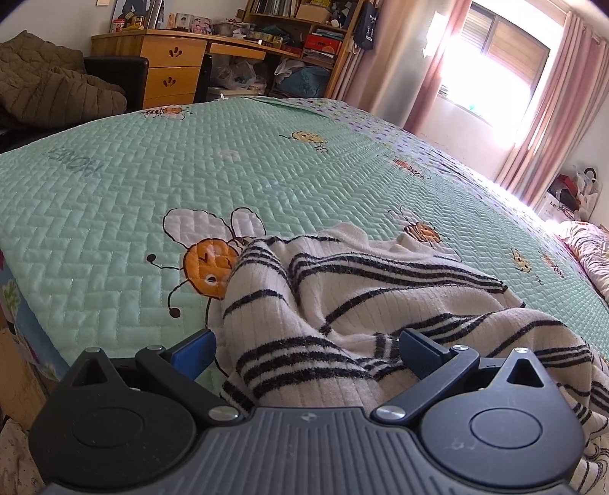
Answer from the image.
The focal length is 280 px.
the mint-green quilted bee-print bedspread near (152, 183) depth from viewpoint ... 30.1 cm.
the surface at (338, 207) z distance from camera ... 40.6 cm.
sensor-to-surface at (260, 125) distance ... 59.7 cm.
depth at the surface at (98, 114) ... 64.6 cm.
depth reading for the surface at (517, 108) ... 198.5 cm.
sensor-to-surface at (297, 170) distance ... 46.7 cm.
